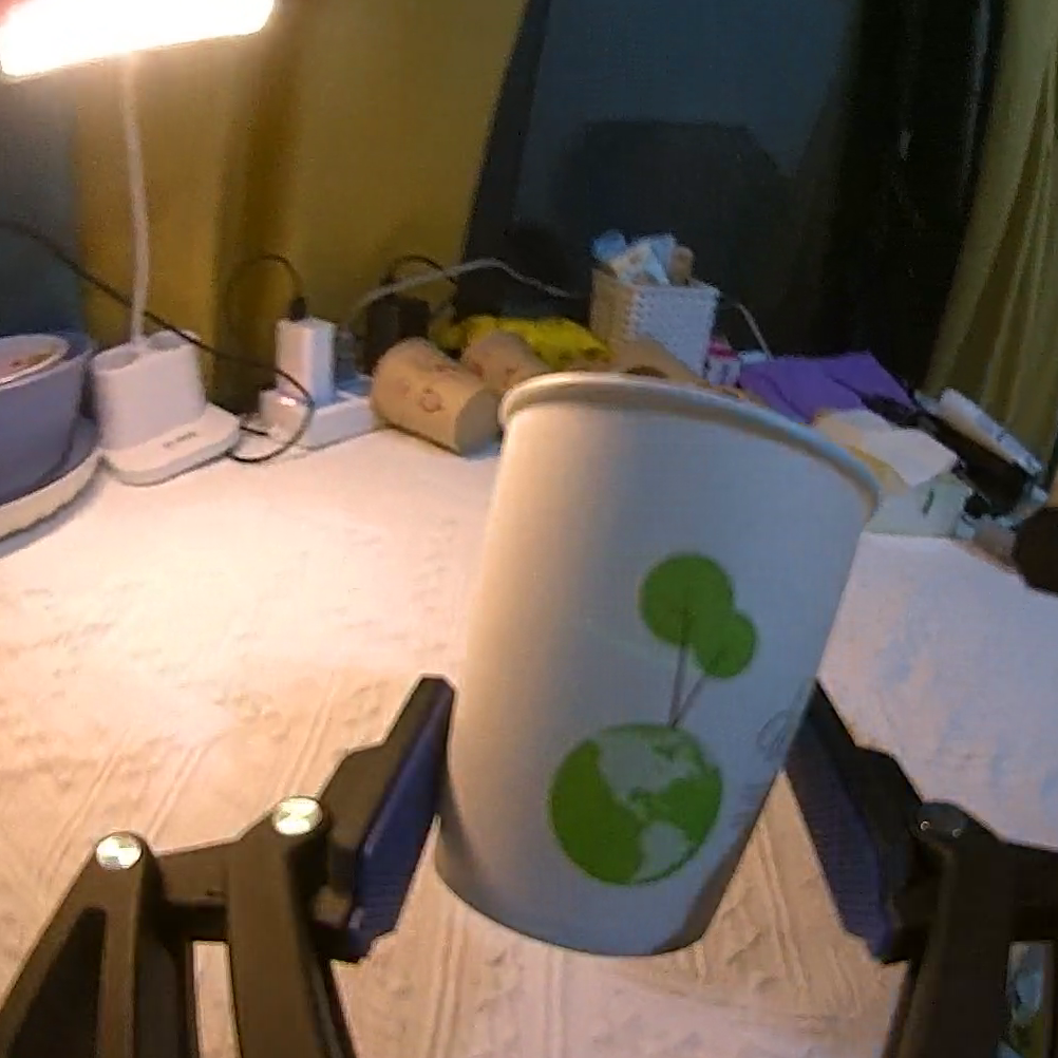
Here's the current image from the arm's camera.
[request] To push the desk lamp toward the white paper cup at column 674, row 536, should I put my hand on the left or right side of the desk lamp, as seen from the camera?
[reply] left
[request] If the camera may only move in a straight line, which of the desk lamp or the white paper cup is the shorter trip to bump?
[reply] the white paper cup
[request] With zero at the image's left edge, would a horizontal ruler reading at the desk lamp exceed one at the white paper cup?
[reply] no
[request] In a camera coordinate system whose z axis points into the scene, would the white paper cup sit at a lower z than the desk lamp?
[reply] yes
